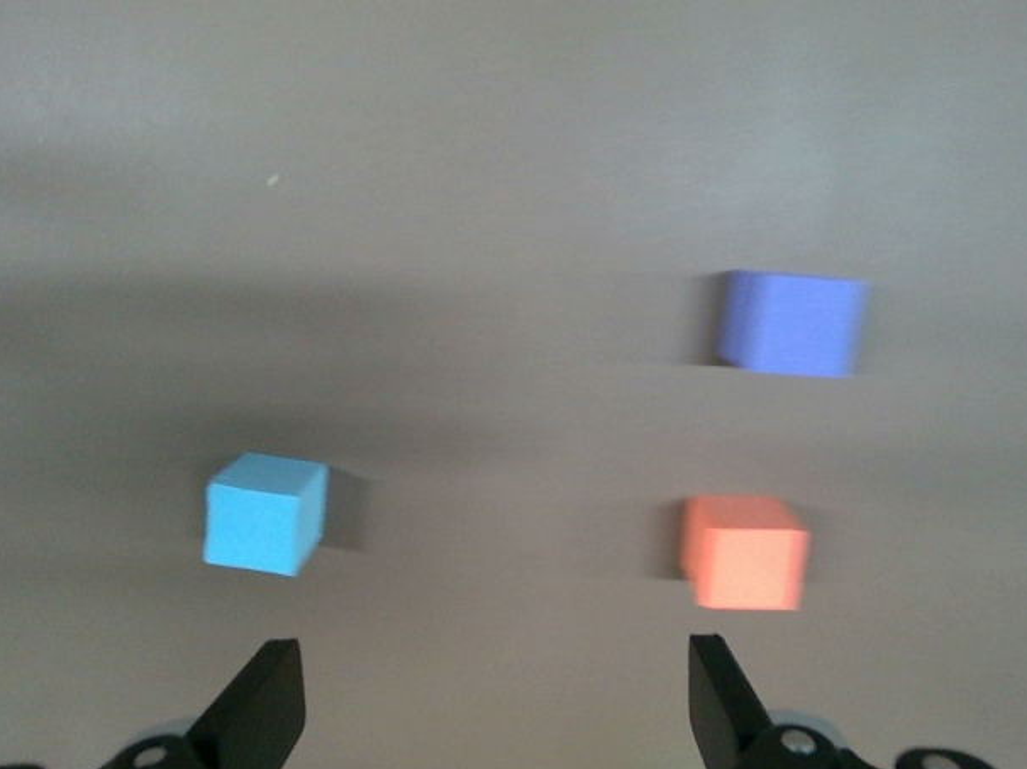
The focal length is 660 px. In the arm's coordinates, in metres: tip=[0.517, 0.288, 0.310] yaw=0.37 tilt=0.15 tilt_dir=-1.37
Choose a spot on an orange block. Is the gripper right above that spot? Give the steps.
Orange block: pixel (744, 542)
Spot straight below the gripper: (530, 380)
Error right in the image ~ 0.143 m
Error up in the image ~ -0.101 m
Image right, in the arm's axes = (cos(yaw), sin(yaw)) = (cos(0.37), sin(0.37)) = (0.932, 0.362)
Image up, in the arm's axes = (-sin(yaw), cos(yaw)) = (-0.362, 0.932)
Move = error right * image right + error up * image up = 0.143 * (0.932, 0.362) + (-0.101) * (-0.362, 0.932) = (0.170, -0.042) m
New position = tip + move = (0.517, 0.288) + (0.170, -0.042) = (0.687, 0.246) m
Length of the move = sqrt(0.170**2 + (-0.042)**2) = 0.175 m
Lined up (within 0.02 m)? 0.175 >= 0.02, so no
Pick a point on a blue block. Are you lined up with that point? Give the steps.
Blue block: pixel (790, 322)
Spot straight below the gripper: (530, 380)
Error right in the image ~ 0.160 m
Error up in the image ~ 0.047 m
Image right, in the arm's axes = (cos(yaw), sin(yaw)) = (cos(0.37), sin(0.37)) = (0.932, 0.362)
Image up, in the arm's axes = (-sin(yaw), cos(yaw)) = (-0.362, 0.932)
Move = error right * image right + error up * image up = 0.160 * (0.932, 0.362) + 0.047 * (-0.362, 0.932) = (0.132, 0.102) m
New position = tip + move = (0.517, 0.288) + (0.132, 0.102) = (0.649, 0.390) m
Length of the move = sqrt(0.132**2 + 0.102**2) = 0.167 m
Lined up (within 0.02 m)? 0.167 >= 0.02, so no
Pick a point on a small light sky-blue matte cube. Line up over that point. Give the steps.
Small light sky-blue matte cube: pixel (266, 500)
Spot straight below the gripper: (530, 380)
Error right in the image ~ -0.173 m
Error up in the image ~ -0.067 m
Image right, in the arm's axes = (cos(yaw), sin(yaw)) = (cos(0.37), sin(0.37)) = (0.932, 0.362)
Image up, in the arm's axes = (-sin(yaw), cos(yaw)) = (-0.362, 0.932)
Move = error right * image right + error up * image up = -0.173 * (0.932, 0.362) + (-0.067) * (-0.362, 0.932) = (-0.137, -0.125) m
New position = tip + move = (0.517, 0.288) + (-0.137, -0.125) = (0.380, 0.163) m
Length of the move = sqrt((-0.137)**2 + (-0.125)**2) = 0.185 m
Lined up before moving (within 0.02 m)? 0.185 >= 0.02, so no
